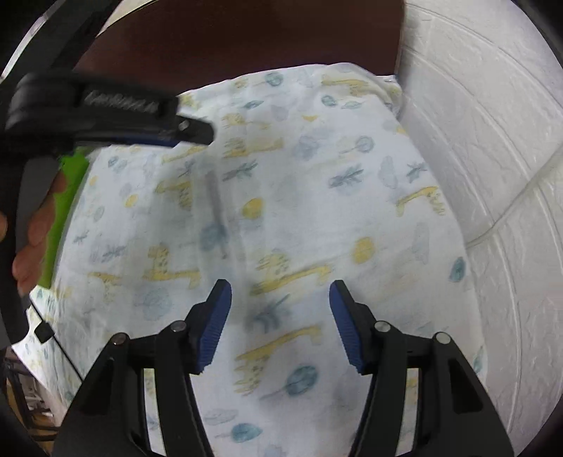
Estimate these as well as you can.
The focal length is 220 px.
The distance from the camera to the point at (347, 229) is 163mm.
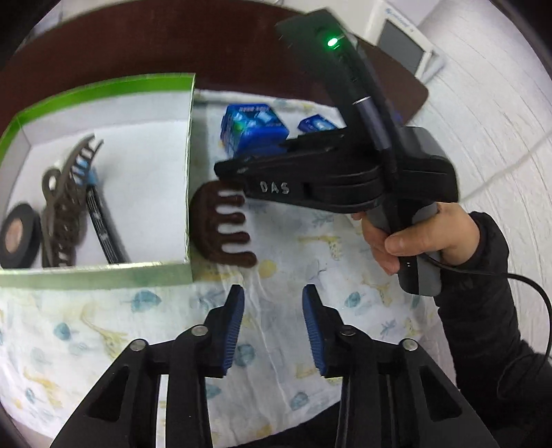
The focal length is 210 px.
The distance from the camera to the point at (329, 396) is 155mm.
